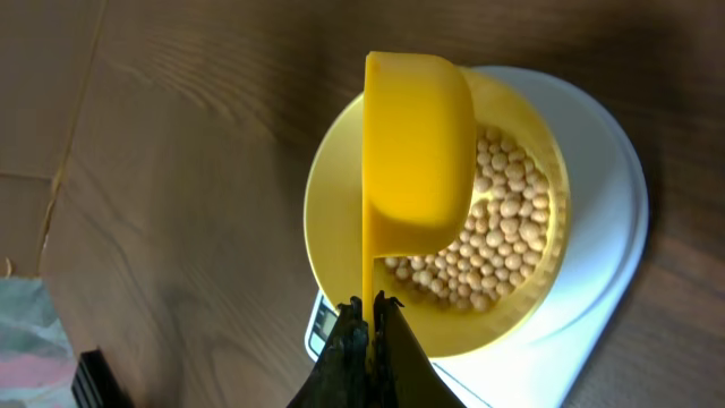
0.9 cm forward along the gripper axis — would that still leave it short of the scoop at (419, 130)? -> Yes
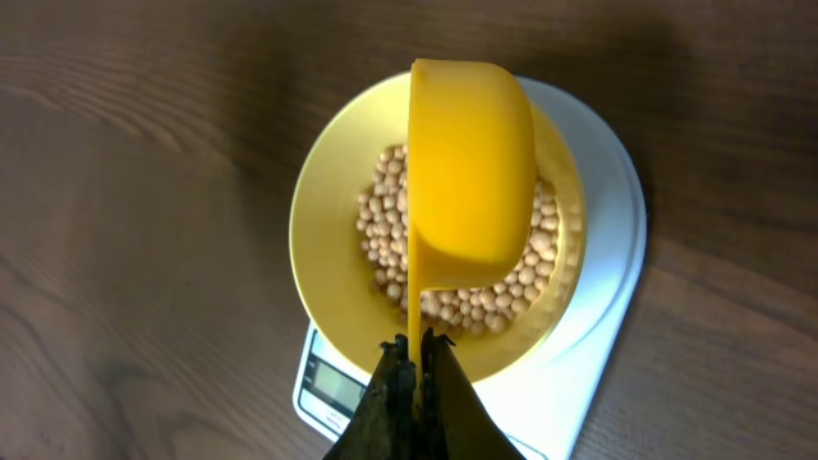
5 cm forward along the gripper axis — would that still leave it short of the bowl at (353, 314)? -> Yes
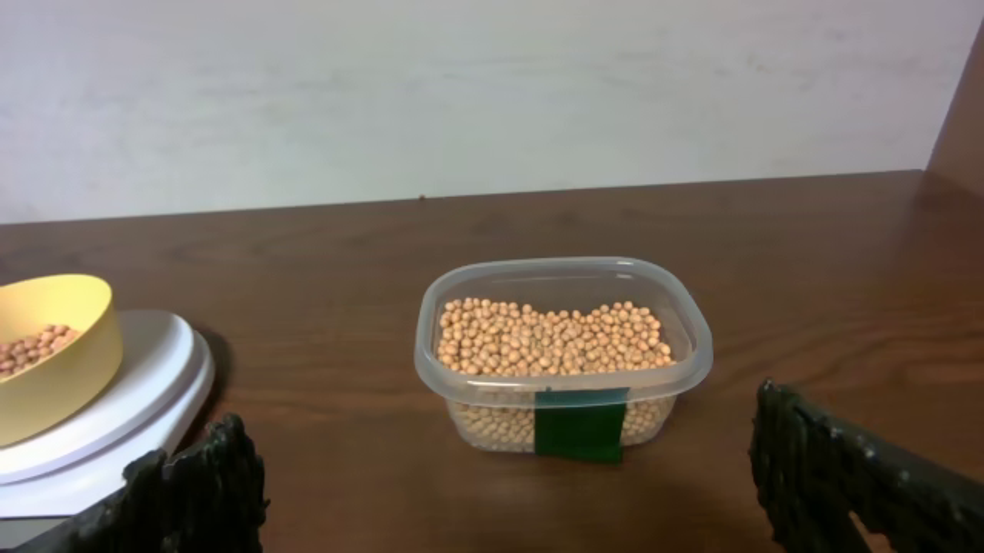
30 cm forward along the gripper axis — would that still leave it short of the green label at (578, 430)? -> No
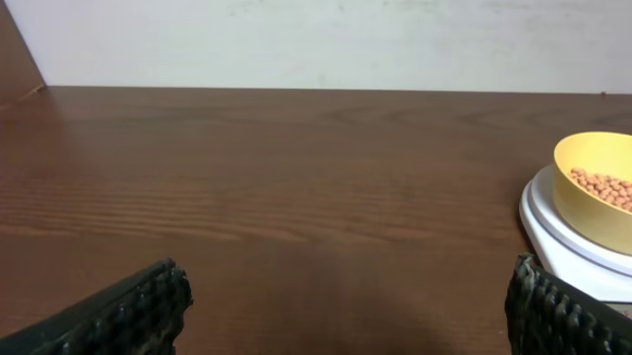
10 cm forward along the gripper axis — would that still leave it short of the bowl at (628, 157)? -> Yes
